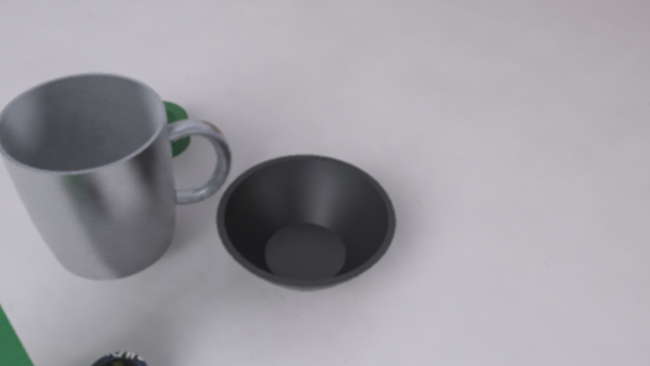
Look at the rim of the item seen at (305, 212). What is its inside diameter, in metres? 0.100
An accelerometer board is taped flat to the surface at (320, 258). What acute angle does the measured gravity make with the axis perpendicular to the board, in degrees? 0
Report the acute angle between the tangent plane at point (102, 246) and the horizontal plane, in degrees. 85
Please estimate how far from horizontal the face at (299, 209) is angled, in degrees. 55
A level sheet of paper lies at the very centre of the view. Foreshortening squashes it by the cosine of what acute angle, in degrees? 46
